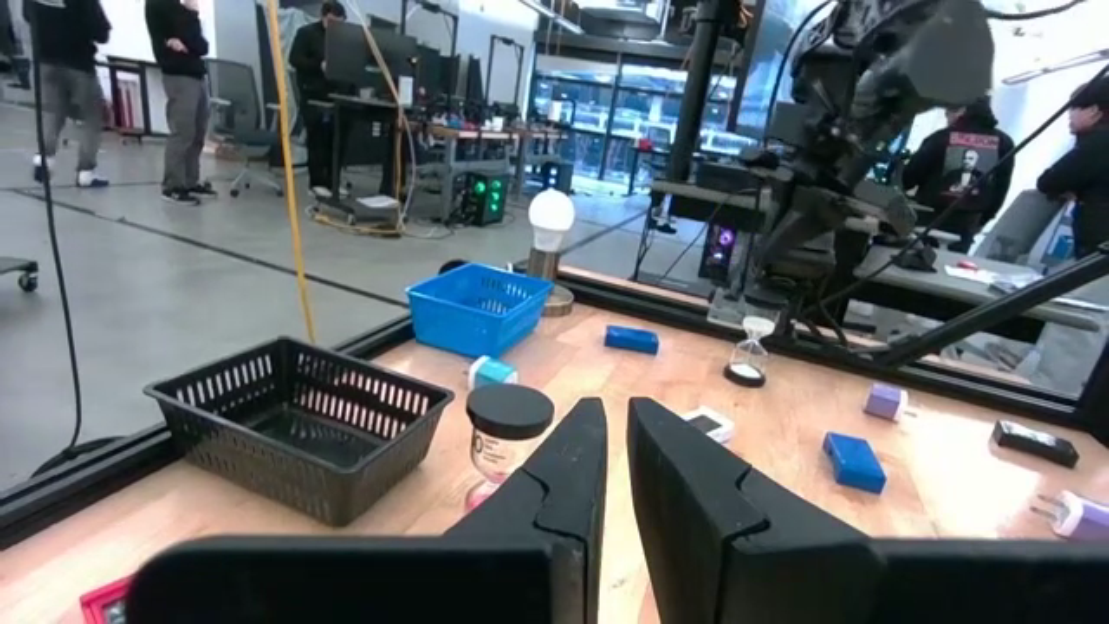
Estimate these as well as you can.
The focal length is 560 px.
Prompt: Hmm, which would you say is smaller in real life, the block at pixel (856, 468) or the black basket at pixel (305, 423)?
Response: The block

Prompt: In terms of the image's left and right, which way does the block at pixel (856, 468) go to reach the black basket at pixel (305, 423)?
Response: Left

